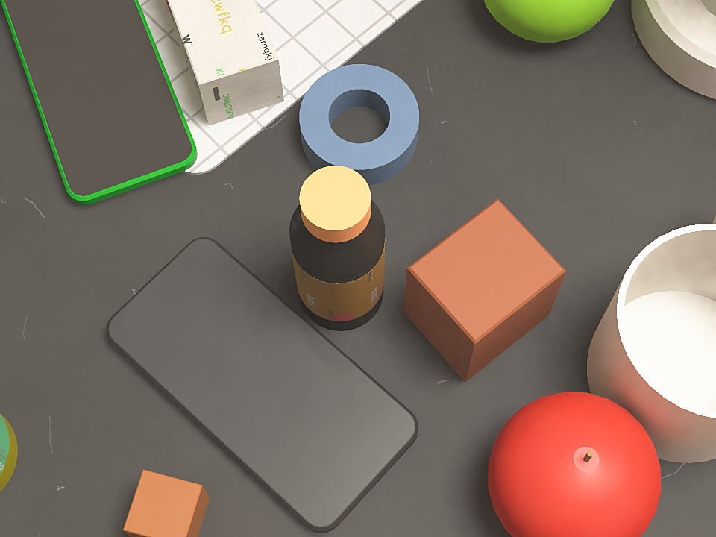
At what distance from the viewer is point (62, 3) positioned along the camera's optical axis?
669 millimetres

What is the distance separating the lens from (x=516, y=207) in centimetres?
63.2

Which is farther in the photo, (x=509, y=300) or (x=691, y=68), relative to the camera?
(x=691, y=68)

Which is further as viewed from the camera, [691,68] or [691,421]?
[691,68]

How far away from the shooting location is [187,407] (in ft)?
1.921

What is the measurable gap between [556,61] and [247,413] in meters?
0.255

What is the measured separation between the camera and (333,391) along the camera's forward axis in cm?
58.8

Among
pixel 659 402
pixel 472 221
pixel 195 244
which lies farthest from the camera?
pixel 195 244

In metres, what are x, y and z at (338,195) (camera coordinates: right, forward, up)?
(-0.008, 0.514, 0.031)

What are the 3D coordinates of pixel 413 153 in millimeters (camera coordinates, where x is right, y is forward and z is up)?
(29, 643, 60)

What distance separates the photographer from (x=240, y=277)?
2.002 feet

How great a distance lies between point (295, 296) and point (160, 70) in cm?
14.5

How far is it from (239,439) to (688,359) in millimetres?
220

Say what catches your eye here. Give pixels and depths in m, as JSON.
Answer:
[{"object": "phone", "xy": [263, 383], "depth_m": 0.589}]

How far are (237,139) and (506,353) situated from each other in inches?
7.10

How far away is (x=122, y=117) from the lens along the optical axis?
0.642 metres

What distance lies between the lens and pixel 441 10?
67.7 cm

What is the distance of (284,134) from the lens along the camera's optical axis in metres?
0.649
